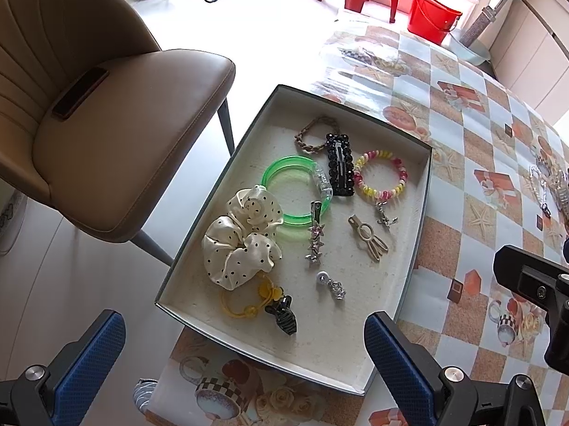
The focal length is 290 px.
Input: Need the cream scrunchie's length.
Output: 9.6cm
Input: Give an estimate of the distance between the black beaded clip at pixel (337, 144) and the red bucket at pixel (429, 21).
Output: 162.5cm
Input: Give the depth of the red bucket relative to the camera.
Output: 103.9cm
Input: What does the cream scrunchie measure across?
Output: 6.5cm
